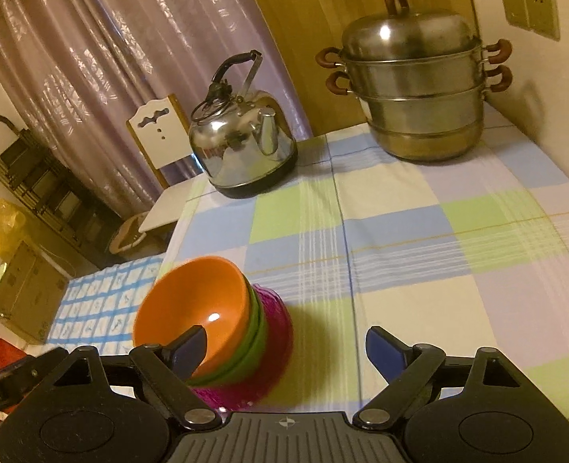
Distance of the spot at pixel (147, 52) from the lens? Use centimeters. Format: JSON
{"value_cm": 132.1}
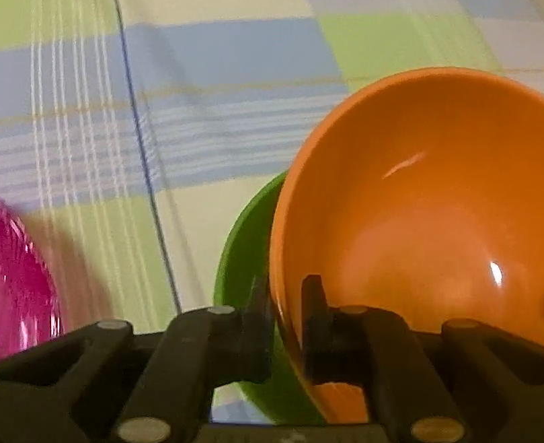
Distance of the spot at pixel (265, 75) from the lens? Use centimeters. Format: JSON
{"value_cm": 39.0}
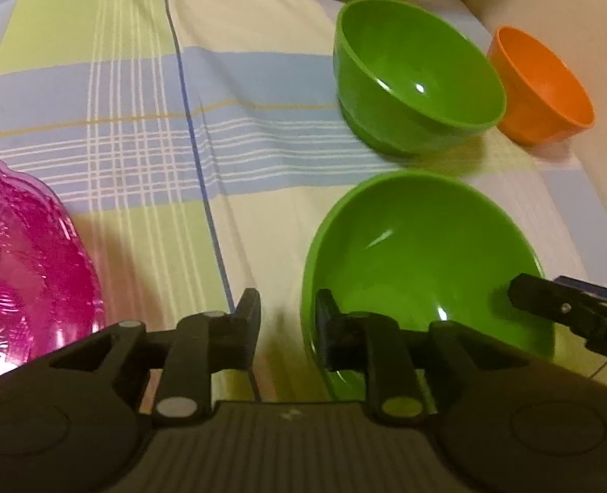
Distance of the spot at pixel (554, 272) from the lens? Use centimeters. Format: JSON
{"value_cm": 31.2}
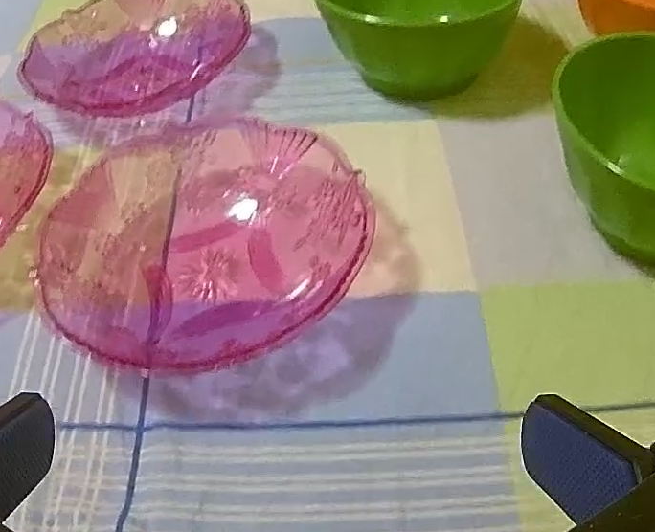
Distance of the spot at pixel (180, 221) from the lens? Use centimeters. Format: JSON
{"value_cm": 43.0}
